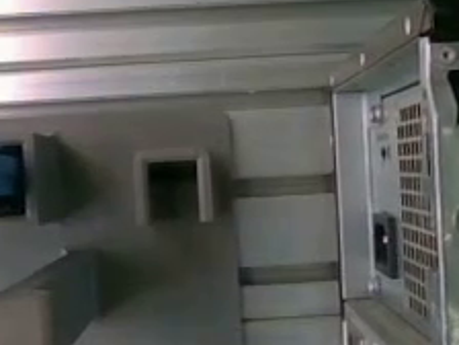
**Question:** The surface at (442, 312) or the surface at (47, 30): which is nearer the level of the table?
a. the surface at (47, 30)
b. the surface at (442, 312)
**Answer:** a.

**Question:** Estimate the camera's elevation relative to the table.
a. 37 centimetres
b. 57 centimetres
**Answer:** a.

